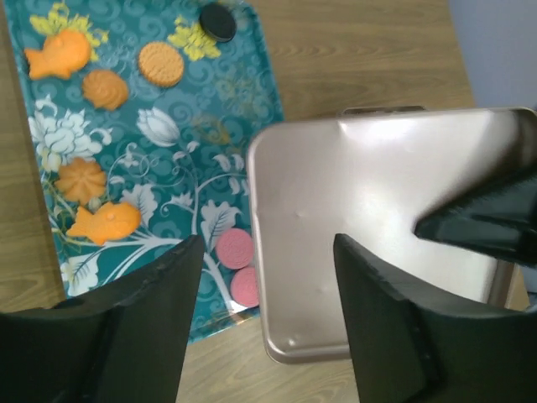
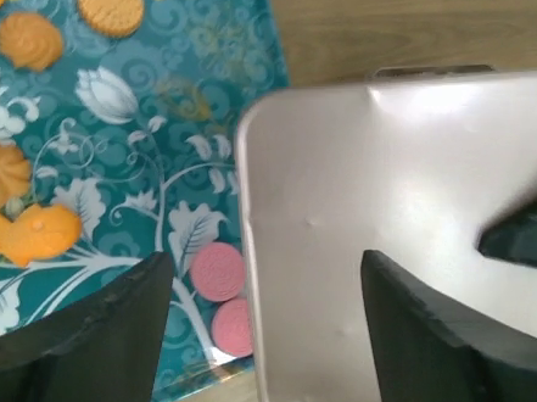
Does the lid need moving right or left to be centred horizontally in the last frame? left
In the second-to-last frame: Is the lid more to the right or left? right
